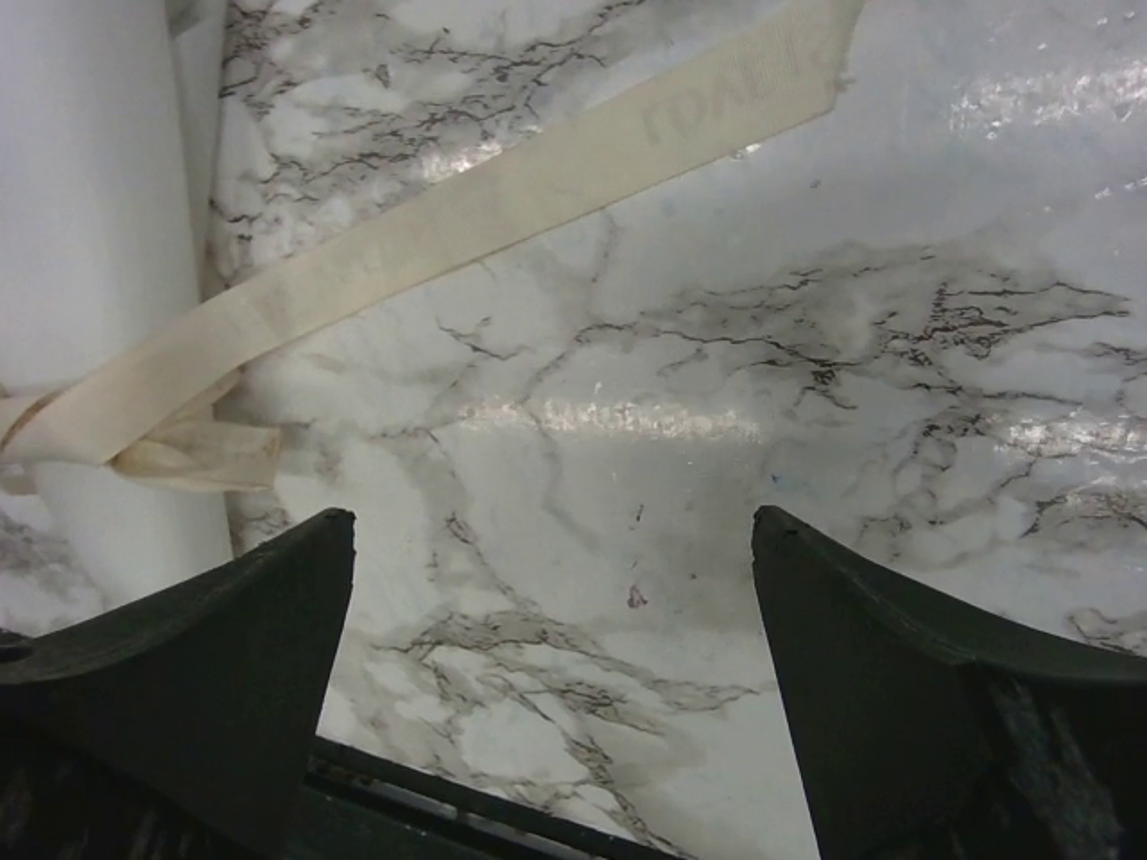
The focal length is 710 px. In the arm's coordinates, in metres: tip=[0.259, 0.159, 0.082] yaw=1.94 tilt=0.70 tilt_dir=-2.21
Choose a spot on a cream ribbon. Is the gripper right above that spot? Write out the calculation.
Cream ribbon: pixel (129, 420)
Where the gripper would land: (657, 434)
Gap right in the picture ≈ -0.173 m
Gap up in the picture ≈ -0.001 m
Picture right, in the arm's axes = (cos(yaw), sin(yaw)) = (cos(1.94), sin(1.94)) = (-0.361, 0.933)
Picture up, in the arm's axes = (-sin(yaw), cos(yaw)) = (-0.933, -0.361)
Move = gap right × picture right + gap up × picture up = -0.173 × (-0.361, 0.933) + (-0.001) × (-0.933, -0.361) = (0.063, -0.161) m
Goal = tip + move = (0.259, 0.159) + (0.063, -0.161) = (0.322, -0.002) m
Distance to move = √(0.063² + (-0.161)²) = 0.173 m
Lined up (within 0.02 m)? 0.173 ≥ 0.02, so no
